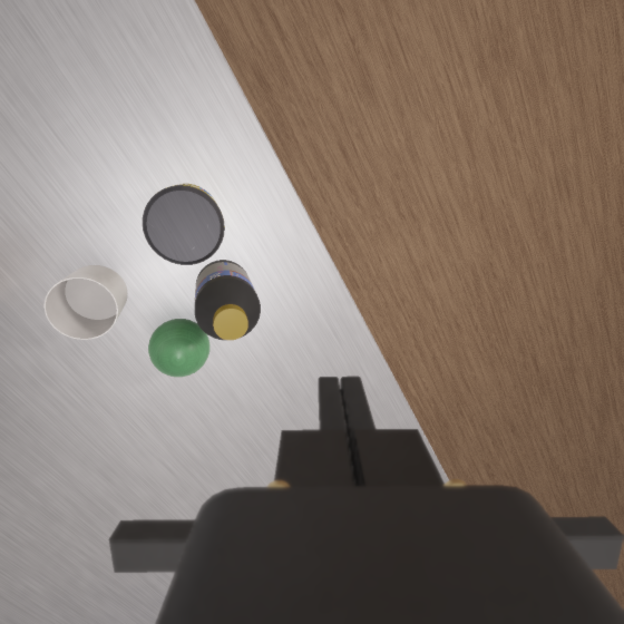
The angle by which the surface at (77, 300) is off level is 0 degrees.
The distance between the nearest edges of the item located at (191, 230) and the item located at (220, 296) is 0.025m.
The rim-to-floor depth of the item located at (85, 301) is 0.055m.
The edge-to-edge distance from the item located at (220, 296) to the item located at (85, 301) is 0.073m.
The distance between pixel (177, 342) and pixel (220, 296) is 0.091m.
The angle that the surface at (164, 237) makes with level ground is 0 degrees.
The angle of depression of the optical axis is 66 degrees.
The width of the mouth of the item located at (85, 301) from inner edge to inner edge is 0.061m.
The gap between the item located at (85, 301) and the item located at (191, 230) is 0.069m.
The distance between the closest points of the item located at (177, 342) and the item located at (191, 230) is 0.080m.
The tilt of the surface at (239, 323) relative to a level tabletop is 0 degrees.
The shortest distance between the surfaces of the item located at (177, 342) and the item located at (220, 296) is 0.016m.
